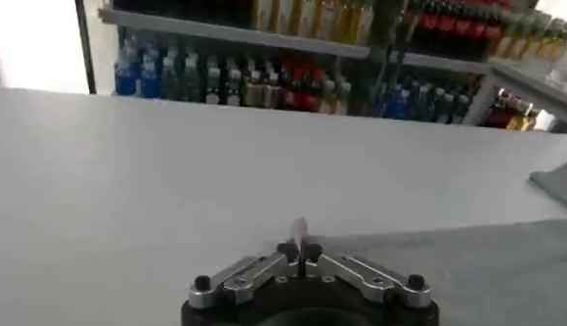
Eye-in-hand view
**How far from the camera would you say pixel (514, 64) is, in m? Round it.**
1.09 m

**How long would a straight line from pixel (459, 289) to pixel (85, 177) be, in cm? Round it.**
30 cm

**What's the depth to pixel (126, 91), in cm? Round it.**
107 cm

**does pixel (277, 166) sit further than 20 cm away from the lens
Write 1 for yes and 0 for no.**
1

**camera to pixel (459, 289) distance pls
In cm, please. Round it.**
23 cm

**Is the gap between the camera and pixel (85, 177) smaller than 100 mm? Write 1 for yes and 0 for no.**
0

